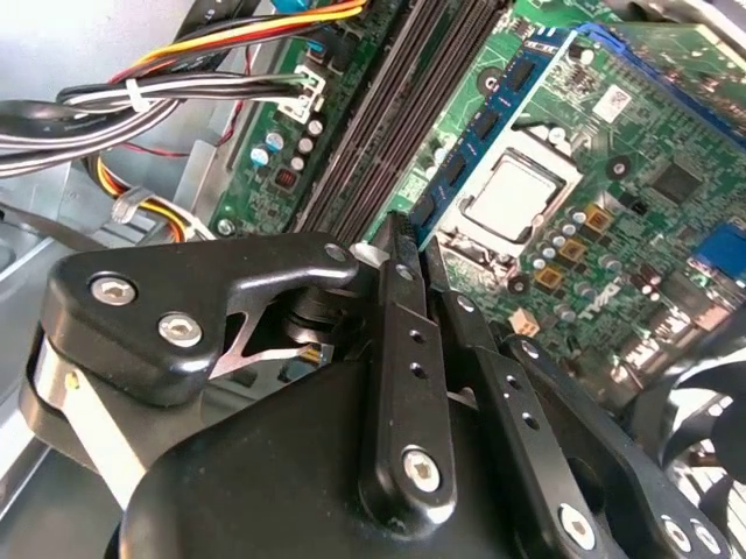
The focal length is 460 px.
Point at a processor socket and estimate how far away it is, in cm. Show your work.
Location: (513, 192)
Opposite edges: (479, 243), (549, 144)
Span in the image = √((549 - 479)² + (243 - 144)²) = 121 px
Physical span ≈ 5.5 cm
Depth = focal length · physical span / span in the image = 460 · 5.5 / 121 = 20.9 cm
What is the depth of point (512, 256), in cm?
23.0
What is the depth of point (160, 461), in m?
0.060
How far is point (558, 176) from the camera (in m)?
0.210
